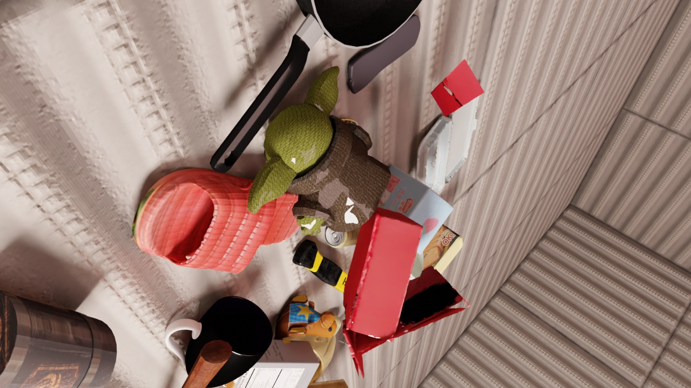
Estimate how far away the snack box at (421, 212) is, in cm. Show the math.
Opposite edges: (389, 167), (452, 211)
Physical size ≈ 11.9 cm
Size in pixels = sqrt((452 - 389)^2 + (211 - 167)^2) = 77 px
Focal length ≈ 500 px
Distance from the camera = focal length * physical size / size in pixels = 500 * 11.9 / 77 = 77.3 cm
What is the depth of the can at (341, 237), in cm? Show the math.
Opposite edges: (324, 235), (357, 238)
Physical size ≈ 5.1 cm
Size in pixels = sqrt((357 - 324)^2 + (238 - 235)^2) = 33 px
Distance from the camera = focal length * physical size / size in pixels = 500 * 5.1 / 33 = 77.3 cm
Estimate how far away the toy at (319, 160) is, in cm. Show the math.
Opposite edges: (334, 66), (334, 231)
Physical size ≈ 17.3 cm
Size in pixels = 231 - 66 = 165 px
Distance from the camera = focal length * physical size / size in pixels = 500 * 17.3 / 165 = 52.4 cm
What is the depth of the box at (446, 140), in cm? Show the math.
Opposite edges: (478, 97), (417, 179)
Physical size ≈ 18.5 cm
Size in pixels = sqrt((478 - 417)^2 + (179 - 97)^2) = 102 px
Distance from the camera = focal length * physical size / size in pixels = 500 * 18.5 / 102 = 90.7 cm
